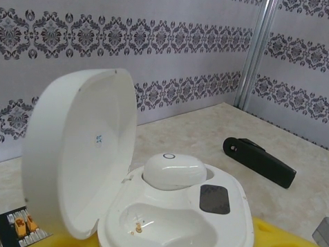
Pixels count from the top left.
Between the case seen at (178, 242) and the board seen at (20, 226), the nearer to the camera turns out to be the case.
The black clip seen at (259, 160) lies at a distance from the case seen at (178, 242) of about 0.515 metres.
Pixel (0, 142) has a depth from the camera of 0.445 metres.
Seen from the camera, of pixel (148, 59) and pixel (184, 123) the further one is pixel (184, 123).
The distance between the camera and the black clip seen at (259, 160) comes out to 0.540 metres.
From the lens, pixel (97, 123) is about 0.078 metres away.
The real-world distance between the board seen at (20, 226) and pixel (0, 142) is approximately 0.184 metres.
